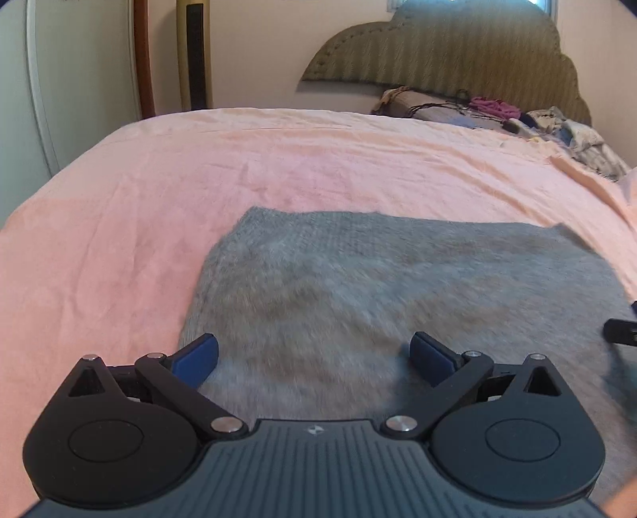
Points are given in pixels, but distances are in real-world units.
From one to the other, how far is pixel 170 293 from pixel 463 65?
65.58 inches

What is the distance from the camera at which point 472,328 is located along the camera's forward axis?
0.176m

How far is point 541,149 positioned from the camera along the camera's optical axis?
566 mm

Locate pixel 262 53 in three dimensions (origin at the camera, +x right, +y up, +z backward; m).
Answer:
(-0.240, 0.962, -1.090)

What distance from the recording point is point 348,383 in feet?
0.468

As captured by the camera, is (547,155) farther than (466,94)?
No

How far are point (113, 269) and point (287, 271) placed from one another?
144 mm

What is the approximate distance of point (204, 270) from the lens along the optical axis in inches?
7.86

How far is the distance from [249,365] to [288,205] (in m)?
0.172

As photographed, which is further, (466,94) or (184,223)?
(466,94)

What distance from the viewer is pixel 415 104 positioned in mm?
1016

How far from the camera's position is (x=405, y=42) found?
1072 mm

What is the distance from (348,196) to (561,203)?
1.222ft

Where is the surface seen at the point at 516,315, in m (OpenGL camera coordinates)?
(0.151, -0.037, -0.185)

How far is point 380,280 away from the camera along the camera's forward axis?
0.205 m

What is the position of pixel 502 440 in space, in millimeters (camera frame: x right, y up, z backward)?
(41, -38, -47)

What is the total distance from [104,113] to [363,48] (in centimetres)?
114.9

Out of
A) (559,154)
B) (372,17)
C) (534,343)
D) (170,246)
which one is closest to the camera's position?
(534,343)

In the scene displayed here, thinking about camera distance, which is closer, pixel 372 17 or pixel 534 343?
pixel 534 343

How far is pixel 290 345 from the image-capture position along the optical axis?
157 millimetres

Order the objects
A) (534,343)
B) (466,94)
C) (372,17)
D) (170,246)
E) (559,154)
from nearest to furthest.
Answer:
(534,343), (170,246), (559,154), (372,17), (466,94)

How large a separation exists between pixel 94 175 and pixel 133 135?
0.182m

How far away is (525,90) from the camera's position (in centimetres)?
120.9
